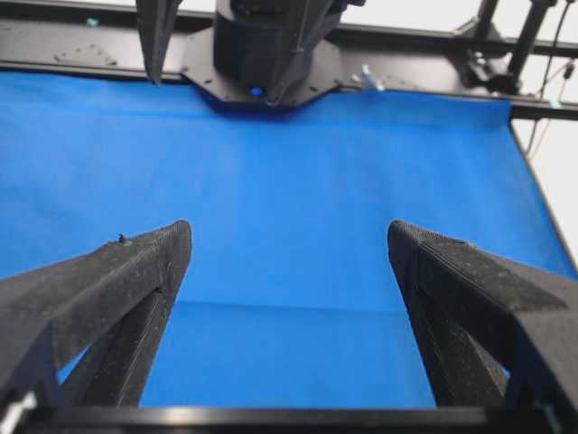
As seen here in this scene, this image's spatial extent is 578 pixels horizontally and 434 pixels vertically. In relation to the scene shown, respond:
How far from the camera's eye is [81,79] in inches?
27.29

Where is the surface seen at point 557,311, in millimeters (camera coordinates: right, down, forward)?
(45, 16, 92)

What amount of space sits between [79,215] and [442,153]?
0.40m

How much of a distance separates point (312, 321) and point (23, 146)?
14.28 inches

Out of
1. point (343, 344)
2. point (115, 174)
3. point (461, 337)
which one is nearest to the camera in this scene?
point (461, 337)

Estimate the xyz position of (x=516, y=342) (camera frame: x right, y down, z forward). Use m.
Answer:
(0.037, 0.020, 0.089)

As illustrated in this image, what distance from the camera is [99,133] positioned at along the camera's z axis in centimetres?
63.5

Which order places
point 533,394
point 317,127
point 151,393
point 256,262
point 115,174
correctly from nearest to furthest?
point 533,394 → point 151,393 → point 256,262 → point 115,174 → point 317,127

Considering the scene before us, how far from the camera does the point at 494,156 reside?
2.177 ft

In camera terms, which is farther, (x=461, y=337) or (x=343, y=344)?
(x=343, y=344)

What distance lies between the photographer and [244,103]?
663mm

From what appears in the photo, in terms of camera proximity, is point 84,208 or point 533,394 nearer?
point 533,394

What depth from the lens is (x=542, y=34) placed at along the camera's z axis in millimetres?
863

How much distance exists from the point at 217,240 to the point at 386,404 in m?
0.21

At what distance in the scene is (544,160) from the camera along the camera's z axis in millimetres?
668

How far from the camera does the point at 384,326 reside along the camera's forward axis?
1.613 feet

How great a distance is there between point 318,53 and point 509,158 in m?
0.27

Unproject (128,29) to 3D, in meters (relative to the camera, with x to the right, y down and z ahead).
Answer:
(-0.211, -0.258, 0.803)

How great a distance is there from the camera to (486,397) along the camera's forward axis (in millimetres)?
121

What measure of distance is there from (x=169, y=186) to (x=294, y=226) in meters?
0.14

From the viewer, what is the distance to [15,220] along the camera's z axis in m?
0.54

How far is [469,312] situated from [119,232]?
18.49 inches
